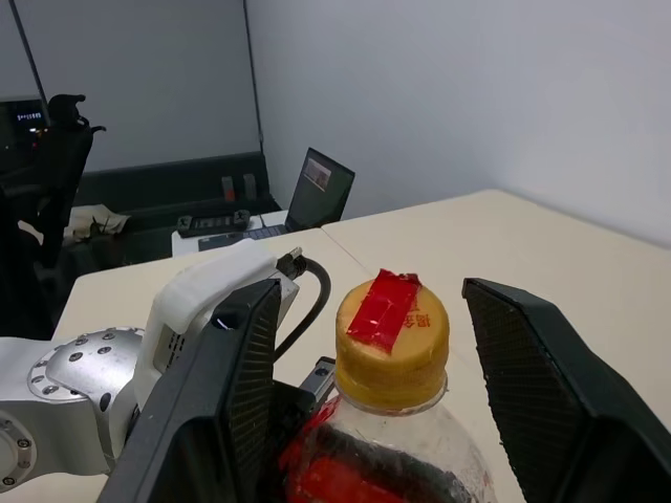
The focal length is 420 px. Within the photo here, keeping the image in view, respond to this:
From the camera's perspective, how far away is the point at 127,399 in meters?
0.178

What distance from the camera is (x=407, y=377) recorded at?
3.42 inches

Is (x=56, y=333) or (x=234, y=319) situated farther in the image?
(x=56, y=333)

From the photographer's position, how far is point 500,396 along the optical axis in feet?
0.267

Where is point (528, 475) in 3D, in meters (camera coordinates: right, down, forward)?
(0.035, 0.039, 0.072)

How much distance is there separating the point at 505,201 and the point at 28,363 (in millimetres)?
784

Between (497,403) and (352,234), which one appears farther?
(352,234)

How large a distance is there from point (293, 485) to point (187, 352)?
2.78 inches

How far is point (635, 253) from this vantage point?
1.874 feet

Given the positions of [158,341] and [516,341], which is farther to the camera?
[158,341]

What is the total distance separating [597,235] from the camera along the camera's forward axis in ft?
2.076

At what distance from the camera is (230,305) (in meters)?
0.081

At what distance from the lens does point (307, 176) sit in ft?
3.436

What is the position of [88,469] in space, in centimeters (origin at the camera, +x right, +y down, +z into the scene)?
(-11.1, 10.0, 18.7)

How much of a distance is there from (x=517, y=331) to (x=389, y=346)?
0.083 ft

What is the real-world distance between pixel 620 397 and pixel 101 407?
0.187 metres

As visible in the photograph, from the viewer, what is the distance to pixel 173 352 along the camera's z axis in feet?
0.410

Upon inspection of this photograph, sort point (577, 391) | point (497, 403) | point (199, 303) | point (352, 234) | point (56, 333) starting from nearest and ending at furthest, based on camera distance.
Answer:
point (577, 391) → point (497, 403) → point (199, 303) → point (56, 333) → point (352, 234)

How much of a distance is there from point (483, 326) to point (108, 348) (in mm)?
185

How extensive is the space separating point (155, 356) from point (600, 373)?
0.115 m

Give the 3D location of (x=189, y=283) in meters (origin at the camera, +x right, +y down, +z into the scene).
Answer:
(-0.041, 0.009, 0.119)

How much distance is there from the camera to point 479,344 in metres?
0.091

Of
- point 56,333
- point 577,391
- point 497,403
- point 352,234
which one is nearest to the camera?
point 577,391
